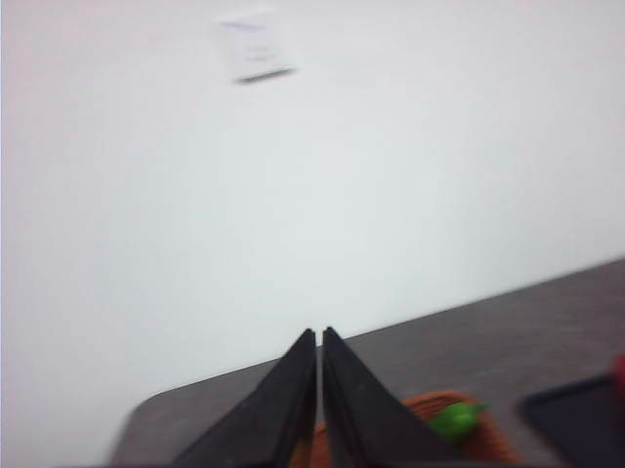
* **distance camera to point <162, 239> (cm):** 70.7
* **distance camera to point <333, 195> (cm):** 74.1
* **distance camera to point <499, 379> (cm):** 59.5
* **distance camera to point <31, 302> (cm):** 69.3
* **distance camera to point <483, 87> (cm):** 75.0
